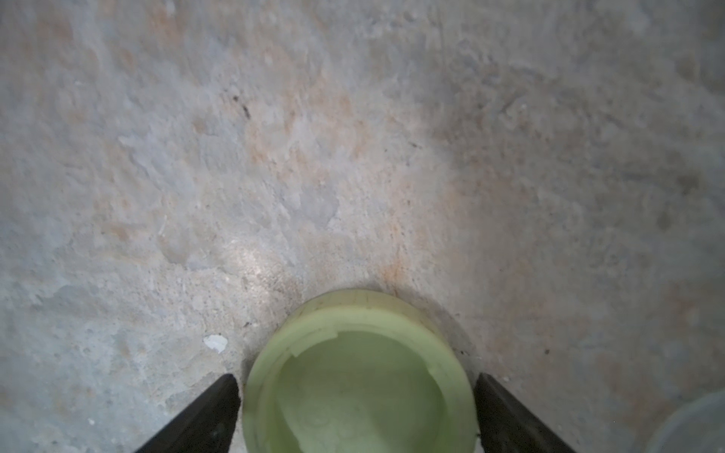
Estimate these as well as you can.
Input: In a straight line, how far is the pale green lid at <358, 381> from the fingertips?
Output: 0.1 in
